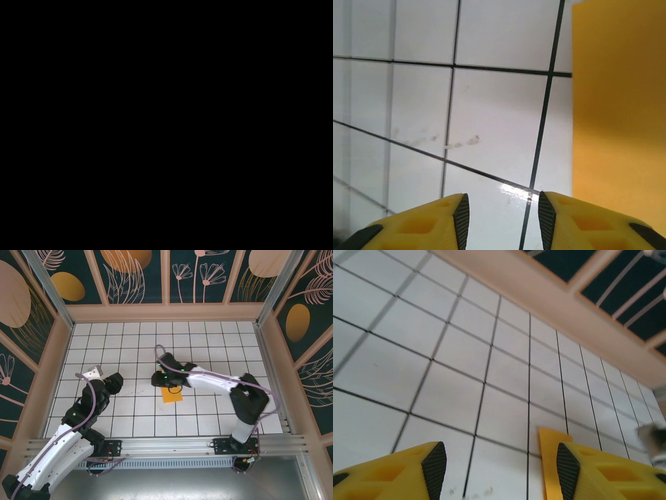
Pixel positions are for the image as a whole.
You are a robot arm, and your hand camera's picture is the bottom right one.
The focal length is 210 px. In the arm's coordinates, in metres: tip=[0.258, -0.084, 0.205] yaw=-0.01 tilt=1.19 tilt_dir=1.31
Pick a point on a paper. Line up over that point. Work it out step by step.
Paper: pixel (549, 458)
Spot straight below the gripper: (406, 498)
Error right in the image ≈ 0.220 m
Error up in the image ≈ 0.076 m
Image right, in the arm's axes = (cos(yaw), sin(yaw)) = (cos(-0.01), sin(-0.01)) = (1.000, -0.010)
Image up, in the arm's axes = (-sin(yaw), cos(yaw)) = (0.010, 1.000)
Move = error right · image right + error up · image up = 0.220 · (1.000, -0.010) + 0.076 · (0.010, 1.000) = (0.221, 0.074) m
New position = tip + move = (0.258, -0.084) + (0.221, 0.074) = (0.479, -0.010) m
Distance to move = √(0.221² + 0.074²) = 0.233 m
Lined up already (within 0.02 m)? 0.233 ≥ 0.02, so no
